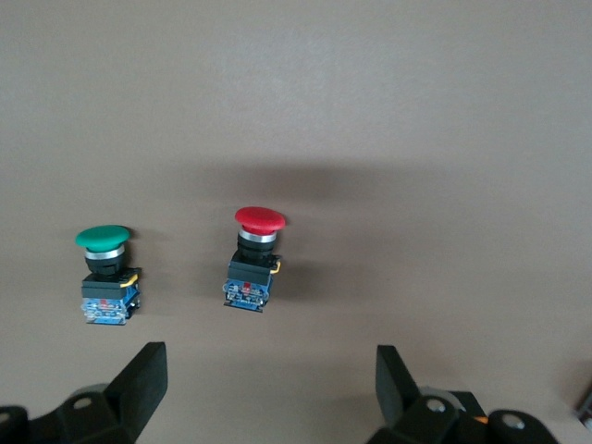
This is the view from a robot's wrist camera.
Looking at this picture, how long is the red button near column 260, row 221?
Around 3.9 cm

Quick one: depth of the red button near column 260, row 221?
Around 27.0 cm

